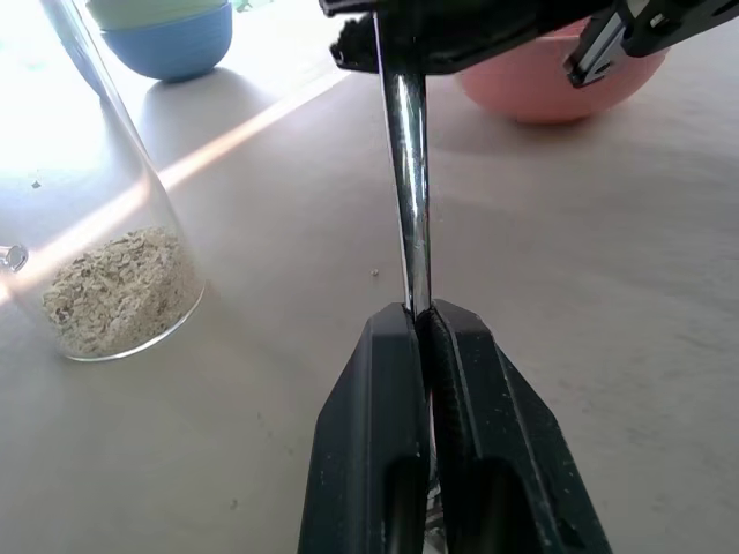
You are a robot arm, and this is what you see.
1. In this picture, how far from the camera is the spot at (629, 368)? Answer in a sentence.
The photo places the spot at (629, 368) at a depth of 5.3 inches.
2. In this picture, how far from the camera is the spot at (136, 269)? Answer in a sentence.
The photo places the spot at (136, 269) at a depth of 6.6 inches.
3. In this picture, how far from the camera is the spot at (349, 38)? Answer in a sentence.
The photo places the spot at (349, 38) at a depth of 3.8 inches.
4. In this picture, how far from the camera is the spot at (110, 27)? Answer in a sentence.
The photo places the spot at (110, 27) at a depth of 14.9 inches.
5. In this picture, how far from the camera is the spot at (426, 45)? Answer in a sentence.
The photo places the spot at (426, 45) at a depth of 3.7 inches.
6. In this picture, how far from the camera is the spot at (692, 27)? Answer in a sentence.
The photo places the spot at (692, 27) at a depth of 4.5 inches.
